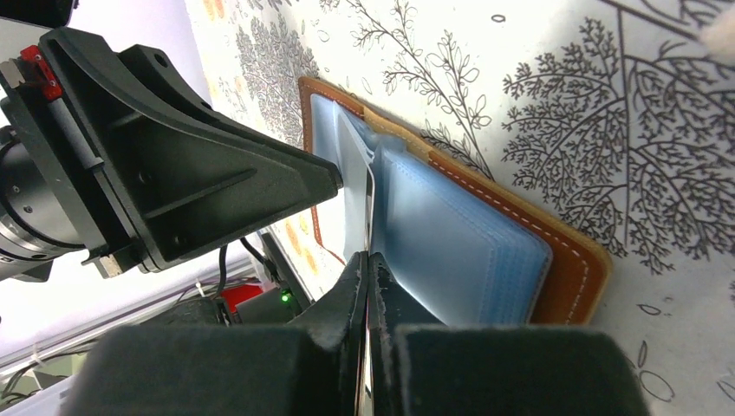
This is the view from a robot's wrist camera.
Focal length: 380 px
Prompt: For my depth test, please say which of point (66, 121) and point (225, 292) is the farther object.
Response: point (225, 292)

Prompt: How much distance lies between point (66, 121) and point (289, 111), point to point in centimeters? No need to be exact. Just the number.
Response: 11

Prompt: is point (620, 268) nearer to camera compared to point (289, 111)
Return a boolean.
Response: True

